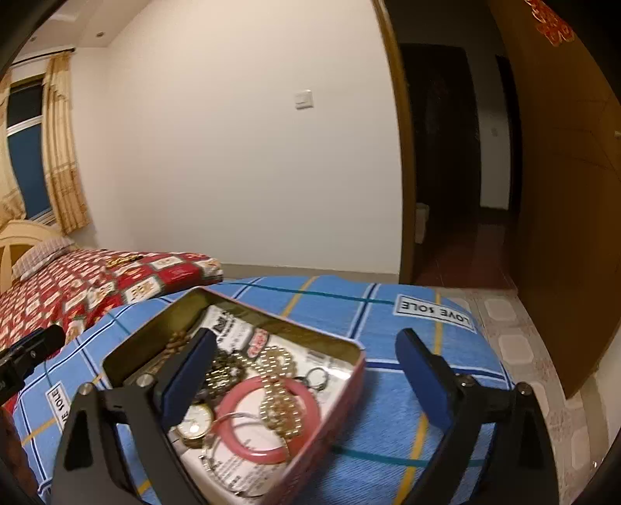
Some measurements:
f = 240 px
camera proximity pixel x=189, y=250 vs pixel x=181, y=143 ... pixel x=181, y=143
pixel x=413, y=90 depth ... 1.8 metres
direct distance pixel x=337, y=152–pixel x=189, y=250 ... 1.3 metres
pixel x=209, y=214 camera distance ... 1.4 metres
